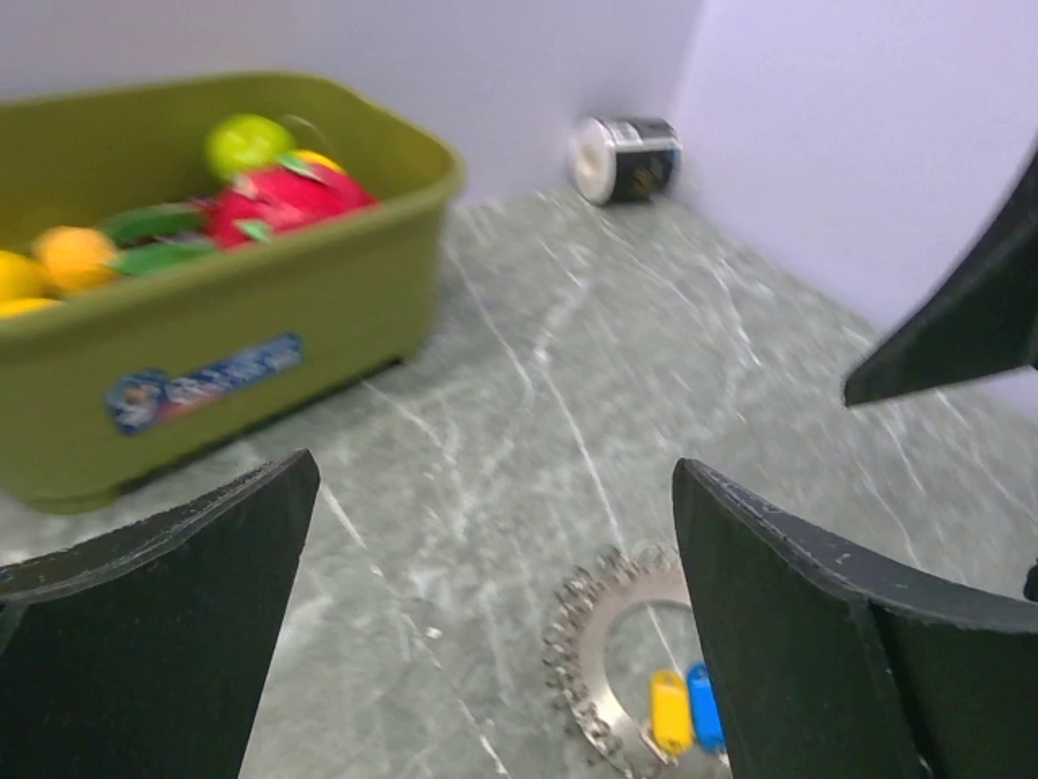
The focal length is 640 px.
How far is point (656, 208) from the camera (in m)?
0.845
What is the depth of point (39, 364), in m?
0.318
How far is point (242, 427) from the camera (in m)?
0.480
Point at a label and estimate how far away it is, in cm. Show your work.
Location: (146, 398)
Endpoints: (111, 412), (299, 339)
Span in pixels = √((299 - 111)² + (412 - 339)²) = 202 px
Real span ≈ 12.0 cm
Depth = focal length × real span / span in pixels = 640 × 12.0 / 202 = 38.0 cm
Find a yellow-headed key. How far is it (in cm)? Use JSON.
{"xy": [672, 713], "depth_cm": 35.6}
